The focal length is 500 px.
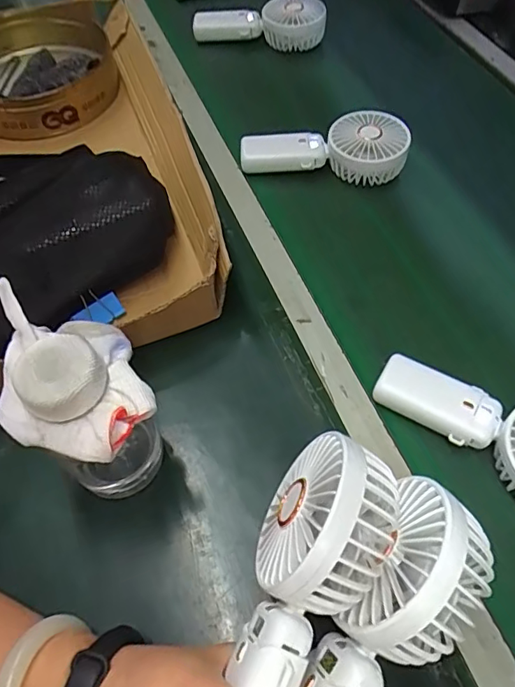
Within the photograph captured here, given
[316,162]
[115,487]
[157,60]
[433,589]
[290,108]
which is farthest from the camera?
[290,108]

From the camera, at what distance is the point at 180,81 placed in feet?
2.022

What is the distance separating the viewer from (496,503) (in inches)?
14.83

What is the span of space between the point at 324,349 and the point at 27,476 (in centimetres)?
25.5

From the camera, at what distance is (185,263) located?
1.597 ft

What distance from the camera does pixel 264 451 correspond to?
1.250 ft

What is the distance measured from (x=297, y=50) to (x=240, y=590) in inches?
27.05

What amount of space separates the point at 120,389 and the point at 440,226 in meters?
0.404

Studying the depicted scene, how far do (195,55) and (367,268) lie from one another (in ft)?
1.689

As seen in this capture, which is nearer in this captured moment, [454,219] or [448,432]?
[448,432]

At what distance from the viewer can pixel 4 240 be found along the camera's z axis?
0.407m

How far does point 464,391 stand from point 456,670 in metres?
0.185

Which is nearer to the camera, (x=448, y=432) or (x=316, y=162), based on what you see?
(x=448, y=432)

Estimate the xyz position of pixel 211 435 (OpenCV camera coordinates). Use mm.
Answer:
(-36, 71, 389)

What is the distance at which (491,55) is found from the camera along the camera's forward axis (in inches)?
27.11

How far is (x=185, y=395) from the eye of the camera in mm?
415

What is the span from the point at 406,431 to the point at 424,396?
3.4 centimetres

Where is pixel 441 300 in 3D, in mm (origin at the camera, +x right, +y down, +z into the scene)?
(173, -40, 467)

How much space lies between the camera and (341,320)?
18.01 inches

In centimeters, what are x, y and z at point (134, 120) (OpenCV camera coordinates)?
(-14.5, -26.2, 58.4)

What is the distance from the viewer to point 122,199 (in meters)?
0.441

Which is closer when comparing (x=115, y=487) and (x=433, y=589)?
(x=433, y=589)

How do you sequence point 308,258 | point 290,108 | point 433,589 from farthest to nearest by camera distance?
point 290,108 → point 308,258 → point 433,589
